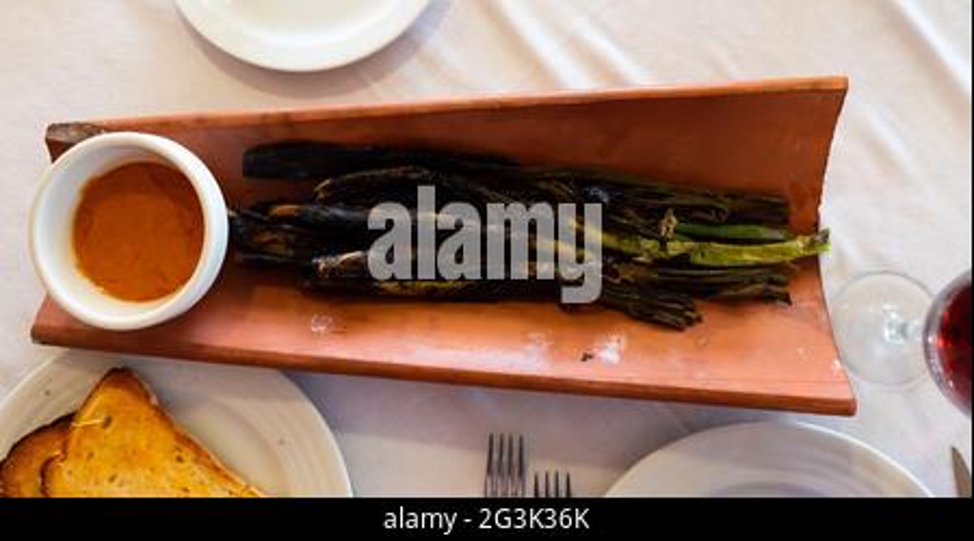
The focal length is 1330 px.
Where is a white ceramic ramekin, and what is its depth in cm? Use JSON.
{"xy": [61, 223], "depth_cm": 63.2}
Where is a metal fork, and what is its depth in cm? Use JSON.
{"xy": [505, 468], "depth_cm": 65.7}
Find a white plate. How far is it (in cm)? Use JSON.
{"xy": [769, 466], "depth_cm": 63.3}
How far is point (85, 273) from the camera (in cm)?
63.4
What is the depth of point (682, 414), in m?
0.65
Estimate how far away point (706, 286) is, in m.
0.63
